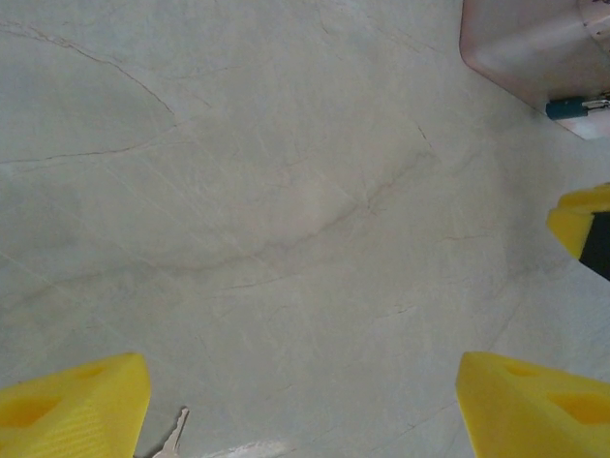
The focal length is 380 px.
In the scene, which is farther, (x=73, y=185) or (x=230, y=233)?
(x=230, y=233)

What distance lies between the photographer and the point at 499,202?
30.5 centimetres

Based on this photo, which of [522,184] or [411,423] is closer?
[411,423]

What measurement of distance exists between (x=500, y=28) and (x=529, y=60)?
3.1cm

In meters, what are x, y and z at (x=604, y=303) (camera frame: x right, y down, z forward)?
(0.355, 0.088, 0.451)

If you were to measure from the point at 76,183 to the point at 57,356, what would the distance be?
0.063 meters

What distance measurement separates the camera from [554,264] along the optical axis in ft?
1.209

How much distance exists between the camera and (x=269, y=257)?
18.4cm

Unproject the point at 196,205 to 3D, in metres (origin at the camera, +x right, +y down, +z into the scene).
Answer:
(-0.047, -0.010, 0.163)

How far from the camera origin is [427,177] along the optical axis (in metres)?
0.252

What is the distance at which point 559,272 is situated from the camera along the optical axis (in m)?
0.375

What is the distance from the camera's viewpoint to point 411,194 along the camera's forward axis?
243mm

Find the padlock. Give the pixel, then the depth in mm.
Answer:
[568, 108], 306 mm

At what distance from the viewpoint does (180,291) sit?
0.160 metres

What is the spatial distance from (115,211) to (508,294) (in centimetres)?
30.6

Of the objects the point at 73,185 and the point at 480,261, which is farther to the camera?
the point at 480,261

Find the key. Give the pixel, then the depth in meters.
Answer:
(171, 438), 0.159 meters

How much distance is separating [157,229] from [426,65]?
20.0cm

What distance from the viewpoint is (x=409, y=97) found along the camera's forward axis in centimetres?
23.9
